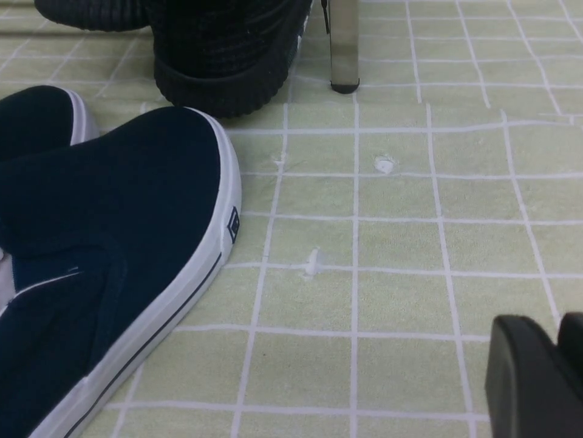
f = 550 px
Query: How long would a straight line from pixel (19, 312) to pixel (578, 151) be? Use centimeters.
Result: 31.3 centimeters
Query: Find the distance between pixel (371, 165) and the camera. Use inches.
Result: 13.5 inches
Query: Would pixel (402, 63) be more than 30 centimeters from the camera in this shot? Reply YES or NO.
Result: YES
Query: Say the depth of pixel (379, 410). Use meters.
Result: 0.228 meters
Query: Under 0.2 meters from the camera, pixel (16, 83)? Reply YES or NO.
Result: NO
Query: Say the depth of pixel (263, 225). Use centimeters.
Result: 31.3 centimeters
